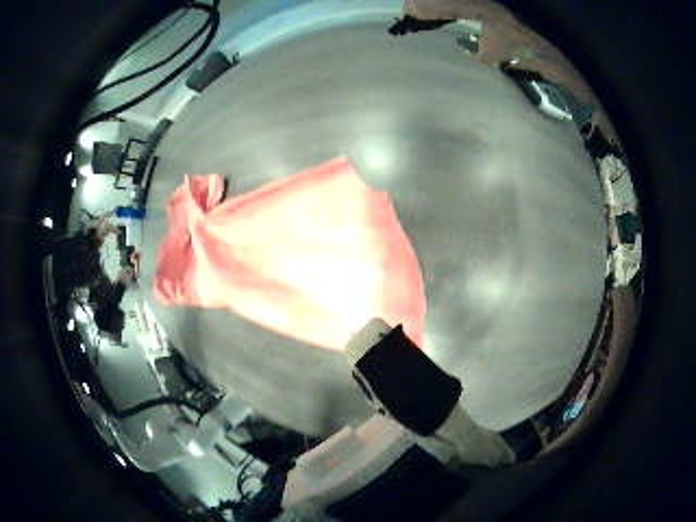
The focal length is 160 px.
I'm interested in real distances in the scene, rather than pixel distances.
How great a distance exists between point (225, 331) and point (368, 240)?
14.44 inches

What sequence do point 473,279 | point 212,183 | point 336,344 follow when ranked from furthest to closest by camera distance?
point 212,183 > point 336,344 > point 473,279

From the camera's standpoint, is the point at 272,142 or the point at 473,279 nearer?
the point at 473,279

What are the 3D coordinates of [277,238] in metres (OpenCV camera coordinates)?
(-0.095, -0.027, 0.230)

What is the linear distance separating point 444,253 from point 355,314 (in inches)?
5.31

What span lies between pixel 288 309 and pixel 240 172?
274 millimetres

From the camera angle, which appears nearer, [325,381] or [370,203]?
[370,203]

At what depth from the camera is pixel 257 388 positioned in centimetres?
28.6

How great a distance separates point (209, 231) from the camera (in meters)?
0.256

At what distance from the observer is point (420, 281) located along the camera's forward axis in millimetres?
184

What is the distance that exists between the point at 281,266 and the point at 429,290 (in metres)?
0.202

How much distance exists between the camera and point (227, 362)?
0.311 m

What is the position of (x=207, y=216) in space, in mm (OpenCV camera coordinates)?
(-255, -77, 250)

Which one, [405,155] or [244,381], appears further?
[244,381]

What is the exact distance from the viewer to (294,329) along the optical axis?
0.714ft

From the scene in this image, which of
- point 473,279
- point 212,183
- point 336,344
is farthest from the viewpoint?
point 212,183

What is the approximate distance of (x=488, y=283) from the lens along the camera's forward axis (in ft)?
0.533

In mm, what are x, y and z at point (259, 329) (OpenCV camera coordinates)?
(-151, 134, 267)

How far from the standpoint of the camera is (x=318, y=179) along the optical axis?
0.207m

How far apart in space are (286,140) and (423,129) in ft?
0.716

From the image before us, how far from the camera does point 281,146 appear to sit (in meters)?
0.238

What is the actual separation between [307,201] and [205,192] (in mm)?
254

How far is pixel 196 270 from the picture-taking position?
28.0 centimetres
